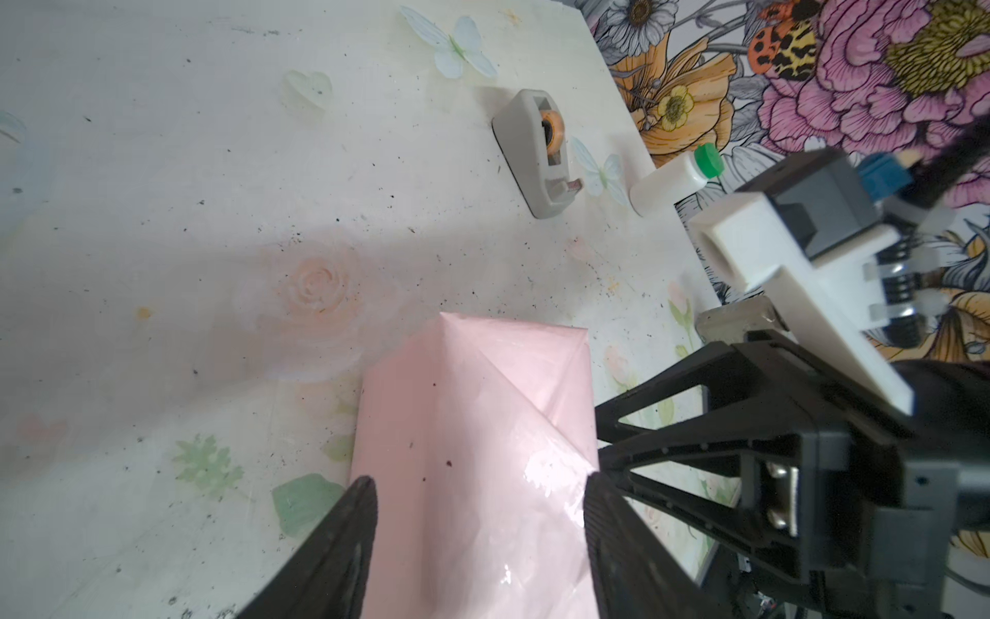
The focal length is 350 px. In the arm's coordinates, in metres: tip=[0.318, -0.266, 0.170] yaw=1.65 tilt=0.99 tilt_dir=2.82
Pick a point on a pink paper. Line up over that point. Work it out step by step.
Pink paper: at (476, 443)
Where the gripper would land: (436, 492)
Error right in the image ~ 0.011 m
Error up in the image ~ 0.014 m
Image right, in the arm's axes = (cos(yaw), sin(yaw)) = (cos(1.65), sin(1.65)) = (-0.079, 0.997)
Image up, in the arm's axes = (-sin(yaw), cos(yaw)) = (-0.997, -0.079)
Move = error right * image right + error up * image up = 0.011 * (-0.079, 0.997) + 0.014 * (-0.997, -0.079) = (-0.015, 0.010) m
New position = tip + move = (0.318, -0.266) + (-0.015, 0.010) = (0.303, -0.256) m
Distance to move = sqrt((-0.015)**2 + 0.010**2) = 0.018 m
Lined up before the move (within 0.02 m)? 0.018 < 0.02, so yes
